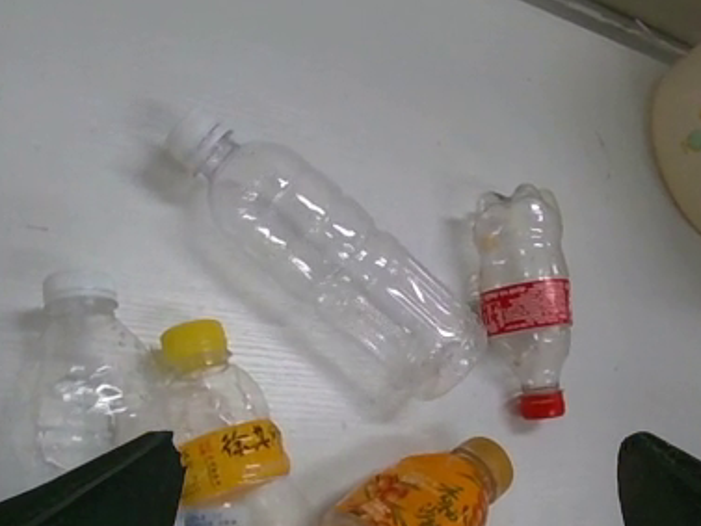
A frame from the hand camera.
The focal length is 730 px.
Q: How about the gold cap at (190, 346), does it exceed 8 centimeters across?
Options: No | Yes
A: No
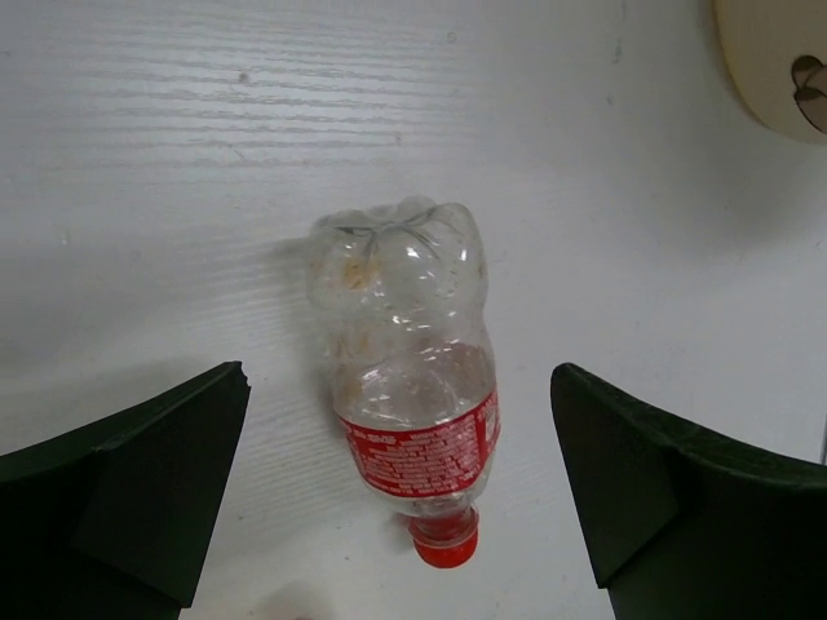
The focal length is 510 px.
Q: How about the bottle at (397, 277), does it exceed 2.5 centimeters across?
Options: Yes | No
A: Yes
